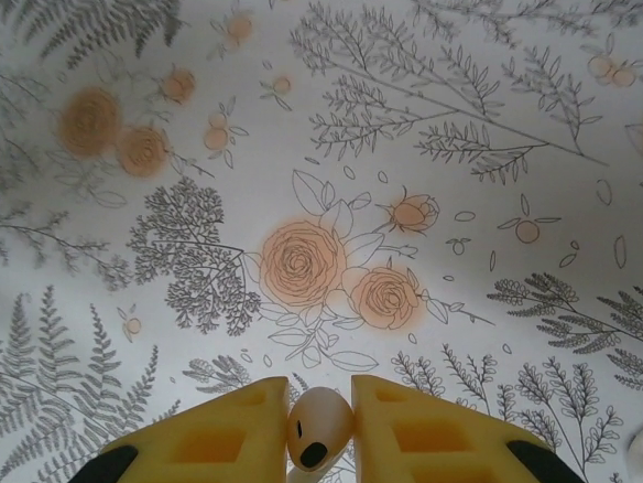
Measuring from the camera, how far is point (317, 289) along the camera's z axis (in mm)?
196

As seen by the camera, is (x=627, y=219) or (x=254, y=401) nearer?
(x=254, y=401)

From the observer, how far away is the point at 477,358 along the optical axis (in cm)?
17.8

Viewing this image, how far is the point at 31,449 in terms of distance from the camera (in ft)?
0.71

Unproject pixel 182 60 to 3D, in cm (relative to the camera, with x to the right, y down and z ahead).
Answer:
(-7.5, -9.7, 22.7)

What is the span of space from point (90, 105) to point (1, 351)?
14.3 centimetres

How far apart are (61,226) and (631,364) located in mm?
275

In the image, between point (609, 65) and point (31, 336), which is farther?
point (31, 336)

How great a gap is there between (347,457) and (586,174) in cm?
15.5

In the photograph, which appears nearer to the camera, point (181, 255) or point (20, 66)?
point (181, 255)

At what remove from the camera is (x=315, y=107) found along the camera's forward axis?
8.15 inches

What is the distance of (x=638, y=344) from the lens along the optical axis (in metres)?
0.17

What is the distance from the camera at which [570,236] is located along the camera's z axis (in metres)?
0.18

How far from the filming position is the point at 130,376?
0.21 meters

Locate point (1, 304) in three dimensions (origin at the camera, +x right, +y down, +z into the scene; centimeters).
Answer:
(-17.7, 3.5, 23.3)

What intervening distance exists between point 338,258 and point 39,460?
0.18m

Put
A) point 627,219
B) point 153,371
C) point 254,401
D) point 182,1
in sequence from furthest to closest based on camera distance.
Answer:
1. point 182,1
2. point 153,371
3. point 627,219
4. point 254,401

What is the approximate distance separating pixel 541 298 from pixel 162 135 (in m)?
0.20

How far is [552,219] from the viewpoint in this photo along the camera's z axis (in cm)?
17.8

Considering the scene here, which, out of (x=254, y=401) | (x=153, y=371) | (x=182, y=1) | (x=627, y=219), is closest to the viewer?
(x=254, y=401)

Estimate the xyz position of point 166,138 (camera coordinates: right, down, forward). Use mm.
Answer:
(-81, -54, 223)

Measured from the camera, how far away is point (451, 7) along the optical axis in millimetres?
199

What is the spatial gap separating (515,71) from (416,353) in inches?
5.16
